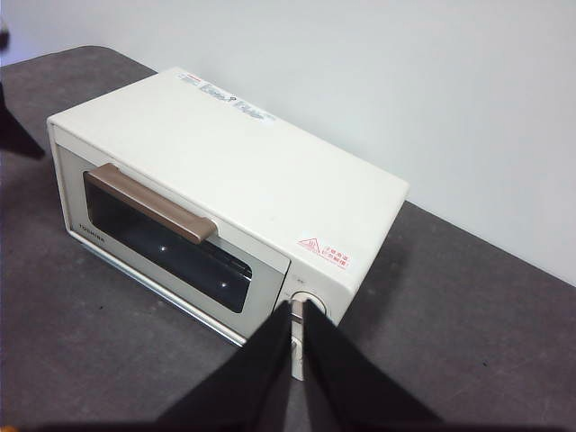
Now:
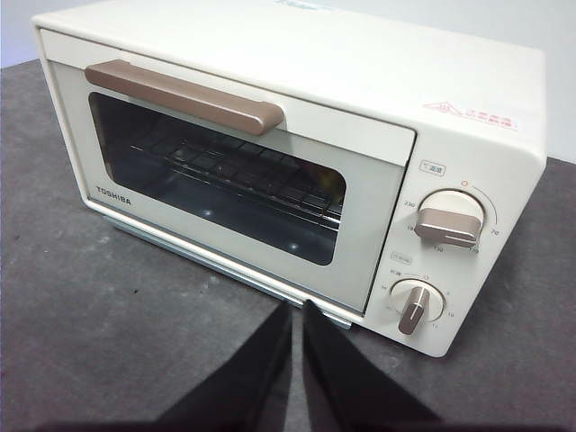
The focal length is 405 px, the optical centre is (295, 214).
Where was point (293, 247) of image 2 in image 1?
[218, 297]
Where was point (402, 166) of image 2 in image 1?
[283, 274]
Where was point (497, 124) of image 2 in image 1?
[336, 262]
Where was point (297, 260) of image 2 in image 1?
[219, 306]
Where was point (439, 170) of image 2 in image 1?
[302, 282]
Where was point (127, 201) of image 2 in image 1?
[101, 239]
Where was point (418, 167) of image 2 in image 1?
[292, 277]
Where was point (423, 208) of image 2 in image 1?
[293, 299]
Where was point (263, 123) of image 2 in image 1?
[200, 239]
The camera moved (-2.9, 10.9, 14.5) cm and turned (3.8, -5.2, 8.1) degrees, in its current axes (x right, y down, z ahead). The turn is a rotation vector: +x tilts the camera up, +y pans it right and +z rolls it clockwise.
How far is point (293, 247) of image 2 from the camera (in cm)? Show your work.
In image 1: (218, 297)
Lens distortion: small
Corrected for the turn = (218, 297) rotated by (-3.8, 5.2, -8.1) degrees = (269, 332)
Parallax in y = 332 - 247 = 85 px
Pixels from centre = 332 - 214 = 118 px
Depth = (focal length × move down - pixels from centre × move ahead) / parallax = (405 × 10.9 - 118 × 14.5) / 85 = (4414.5 - 1711) / 85 = 2703.5 / 85 = 31.8 cm
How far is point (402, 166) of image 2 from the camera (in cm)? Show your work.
In image 1: (283, 274)
Lens distortion: small
Corrected for the turn = (283, 274) rotated by (-3.8, 5.2, -8.1) degrees = (330, 300)
Parallax in y = 300 - 166 = 134 px
Pixels from centre = 300 - 214 = 86 px
Depth = (focal length × move down - pixels from centre × move ahead) / parallax = (405 × 10.9 - 86 × 14.5) / 134 = (4414.5 - 1247) / 134 = 3167.5 / 134 = 23.6 cm
